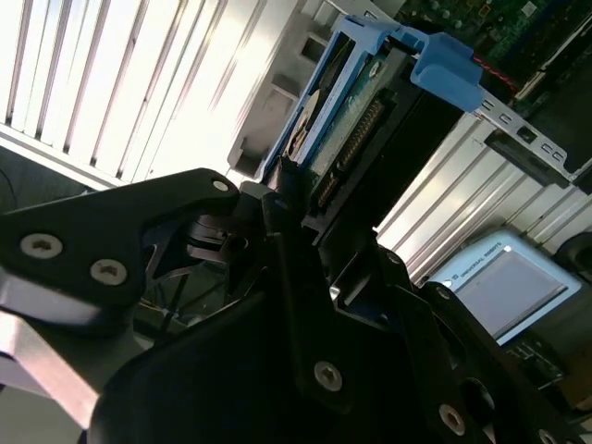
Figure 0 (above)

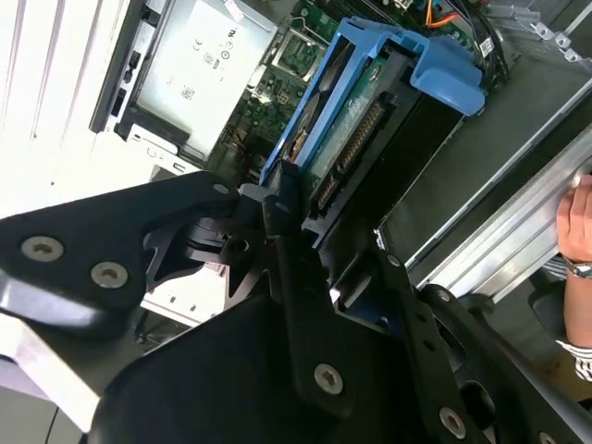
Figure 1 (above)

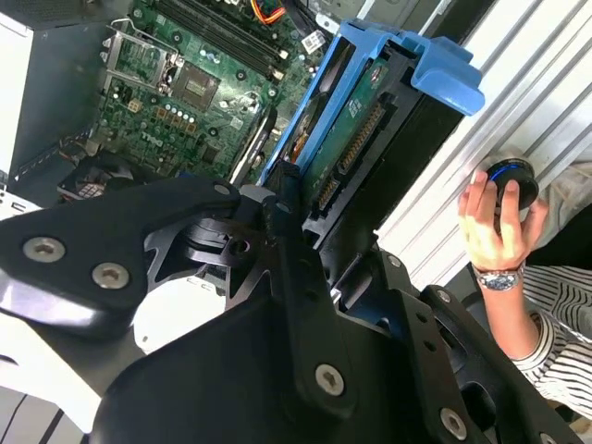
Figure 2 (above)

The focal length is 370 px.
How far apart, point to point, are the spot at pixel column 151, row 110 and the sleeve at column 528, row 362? 695 mm
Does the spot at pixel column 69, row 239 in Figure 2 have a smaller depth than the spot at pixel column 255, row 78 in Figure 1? Yep
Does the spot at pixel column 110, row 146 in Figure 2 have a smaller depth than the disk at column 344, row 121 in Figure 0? Nope
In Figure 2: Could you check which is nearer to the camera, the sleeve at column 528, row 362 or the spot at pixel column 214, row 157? The spot at pixel column 214, row 157
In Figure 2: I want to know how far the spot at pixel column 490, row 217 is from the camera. 434 mm
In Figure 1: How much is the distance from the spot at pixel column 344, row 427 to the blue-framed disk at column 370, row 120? 86 mm
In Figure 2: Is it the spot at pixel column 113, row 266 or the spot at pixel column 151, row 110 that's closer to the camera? The spot at pixel column 113, row 266
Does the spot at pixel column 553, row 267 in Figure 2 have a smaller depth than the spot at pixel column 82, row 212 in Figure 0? Nope
